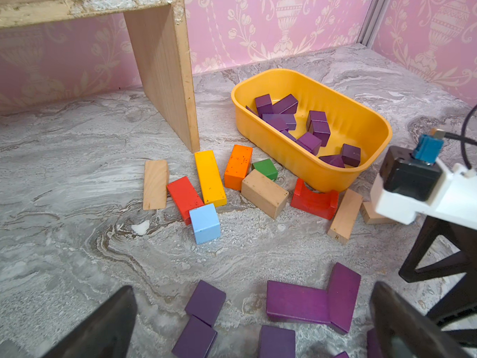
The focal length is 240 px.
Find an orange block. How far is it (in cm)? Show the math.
Position in the image: (241, 154)
Endpoints: (230, 188), (245, 146)
Span in pixels = √((245 − 230)² + (188 − 146)²) = 45 px
Physical span ≈ 6.4 cm
Depth = focal length × physical span ÷ span in pixels = 240 × 6.4 ÷ 45 = 34.1 cm
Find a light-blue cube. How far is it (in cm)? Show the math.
Position in the image: (203, 214)
Endpoints: (200, 207), (209, 240)
Span in pixels = √((209 − 200)² + (240 − 207)²) = 34 px
Physical span ≈ 3.9 cm
Depth = focal length × physical span ÷ span in pixels = 240 × 3.9 ÷ 34 = 27.5 cm
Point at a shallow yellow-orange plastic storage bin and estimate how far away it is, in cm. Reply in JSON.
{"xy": [359, 128], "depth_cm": 41.4}
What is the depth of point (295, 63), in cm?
63.3
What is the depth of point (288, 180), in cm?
36.7
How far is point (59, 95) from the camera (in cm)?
47.6
